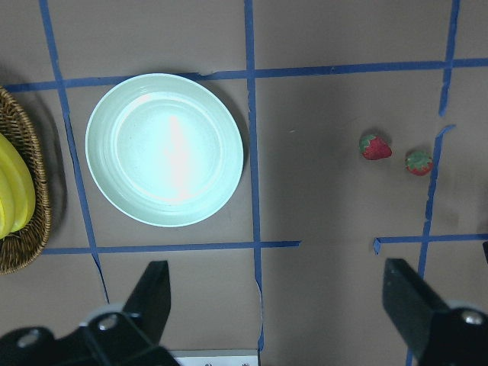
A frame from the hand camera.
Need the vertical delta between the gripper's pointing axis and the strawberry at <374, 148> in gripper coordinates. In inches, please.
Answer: In the eye-in-hand camera, the up/down gap between the gripper's aim and the strawberry at <374, 148> is 0.8 inches up.
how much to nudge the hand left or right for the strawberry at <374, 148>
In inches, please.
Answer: The side-to-side move that centers the gripper on the strawberry at <374, 148> is 5.2 inches to the right.
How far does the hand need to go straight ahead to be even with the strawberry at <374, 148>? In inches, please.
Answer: For the fingertips to be even with the strawberry at <374, 148>, the arm must advance 11.4 inches.
